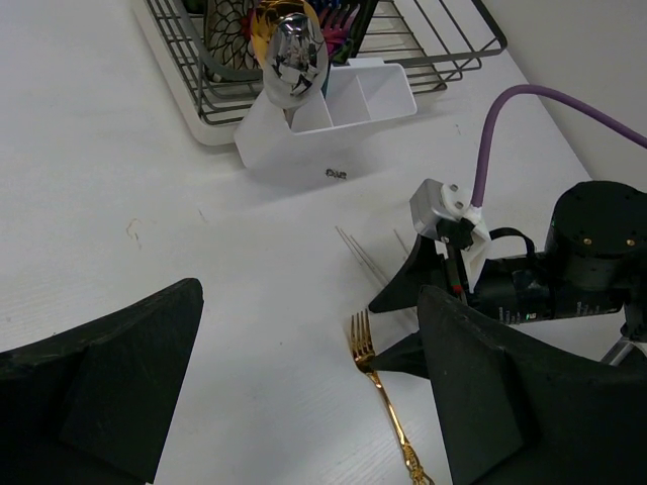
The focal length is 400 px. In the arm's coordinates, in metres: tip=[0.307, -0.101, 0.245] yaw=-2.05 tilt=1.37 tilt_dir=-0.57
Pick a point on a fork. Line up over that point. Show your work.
Fork: at (362, 349)
Where the gripper would land: (205, 375)
Error right in the image ≈ 0.155 m
Error up in the image ≈ 0.038 m
Image right, in the arm's axes = (cos(yaw), sin(yaw)) = (cos(-2.05), sin(-2.05)) = (-0.461, -0.887)
Image up, in the arm's axes = (-sin(yaw), cos(yaw)) = (0.887, -0.461)
Move = error right × image right + error up × image up = 0.155 × (-0.461, -0.887) + 0.038 × (0.887, -0.461) = (-0.038, -0.155) m
New position = tip + move = (0.307, -0.101) + (-0.038, -0.155) = (0.269, -0.256) m
Distance to move = √((-0.038)² + (-0.155)²) = 0.160 m
Already lined up (within 0.02 m)? 0.160 ≥ 0.02, so no
